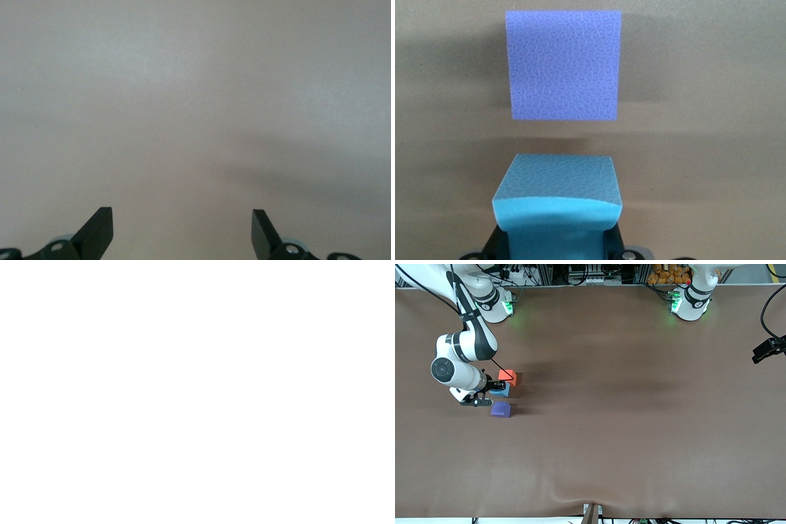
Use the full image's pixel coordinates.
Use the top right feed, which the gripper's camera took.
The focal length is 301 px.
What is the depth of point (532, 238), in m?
0.143
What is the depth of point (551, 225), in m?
0.141
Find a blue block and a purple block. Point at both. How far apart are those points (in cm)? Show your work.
Blue block: pixel (557, 184), depth ≈ 15.1 cm
Purple block: pixel (563, 64), depth ≈ 15.6 cm
Offset in the image plane ≈ 6.2 cm
Depth offset = 15.6 - 15.1 = 0.5 cm
Distance = sqrt(offset in the image plane^2 + depth offset^2) = sqrt(6.2^2 + 0.5^2) = 6.2 cm
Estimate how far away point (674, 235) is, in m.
0.271
